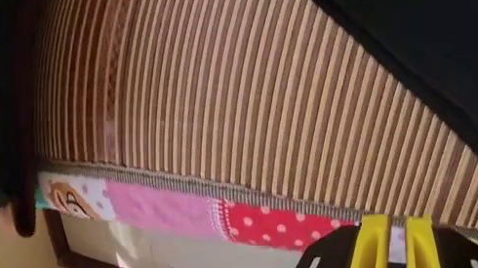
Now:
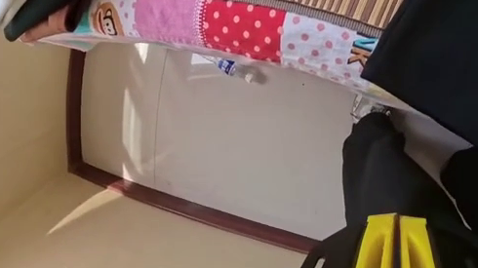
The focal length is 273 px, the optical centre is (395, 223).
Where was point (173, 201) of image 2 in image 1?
out of view
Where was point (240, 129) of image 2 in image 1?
hidden
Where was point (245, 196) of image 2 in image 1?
out of view
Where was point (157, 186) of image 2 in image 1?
out of view
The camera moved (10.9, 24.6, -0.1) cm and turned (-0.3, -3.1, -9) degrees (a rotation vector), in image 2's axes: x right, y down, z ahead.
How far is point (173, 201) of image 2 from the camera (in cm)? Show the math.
In image 1: out of view, so can't triangulate
Depth by eye ≈ 108.9 cm
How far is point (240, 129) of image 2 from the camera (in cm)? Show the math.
In image 1: hidden, so can't triangulate
Depth by eye ≈ 95.9 cm
